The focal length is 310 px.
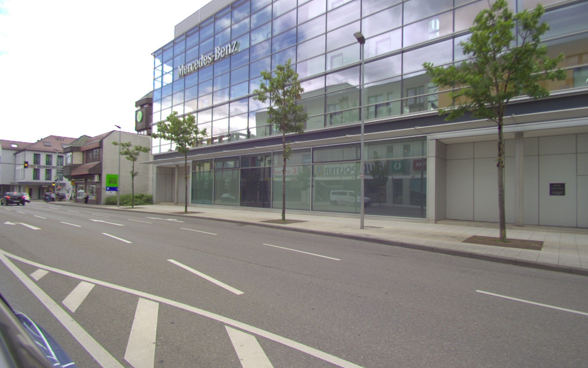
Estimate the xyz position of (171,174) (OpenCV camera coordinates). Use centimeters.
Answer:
(-1409, -100, 3543)

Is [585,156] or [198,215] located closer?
[585,156]

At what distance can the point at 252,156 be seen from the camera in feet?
77.3

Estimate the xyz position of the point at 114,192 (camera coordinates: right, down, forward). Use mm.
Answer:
(-22295, 994, 38087)

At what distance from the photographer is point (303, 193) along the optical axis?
2049 centimetres

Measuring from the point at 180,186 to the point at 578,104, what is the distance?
32587 mm

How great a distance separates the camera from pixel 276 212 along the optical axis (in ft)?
70.2

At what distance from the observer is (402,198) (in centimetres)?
1615

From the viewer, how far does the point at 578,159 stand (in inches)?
518

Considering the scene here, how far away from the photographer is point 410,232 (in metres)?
11.7

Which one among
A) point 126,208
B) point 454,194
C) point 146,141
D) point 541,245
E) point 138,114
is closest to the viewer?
point 541,245

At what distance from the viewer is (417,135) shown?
16.0m

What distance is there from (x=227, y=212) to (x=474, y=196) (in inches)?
602

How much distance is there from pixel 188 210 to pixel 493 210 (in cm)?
2064

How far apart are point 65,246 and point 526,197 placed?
56.4 ft

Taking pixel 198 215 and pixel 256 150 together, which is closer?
pixel 198 215

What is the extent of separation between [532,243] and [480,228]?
352 cm

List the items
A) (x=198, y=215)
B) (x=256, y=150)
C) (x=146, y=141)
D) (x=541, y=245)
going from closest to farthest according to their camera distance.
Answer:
(x=541, y=245)
(x=198, y=215)
(x=256, y=150)
(x=146, y=141)

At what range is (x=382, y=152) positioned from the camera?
1731 cm

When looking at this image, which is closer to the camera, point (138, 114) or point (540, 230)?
point (540, 230)

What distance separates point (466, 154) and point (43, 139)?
8564 cm

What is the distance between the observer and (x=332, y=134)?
18.9 meters

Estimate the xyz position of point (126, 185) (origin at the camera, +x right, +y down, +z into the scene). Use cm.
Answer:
(-2139, 15, 3925)
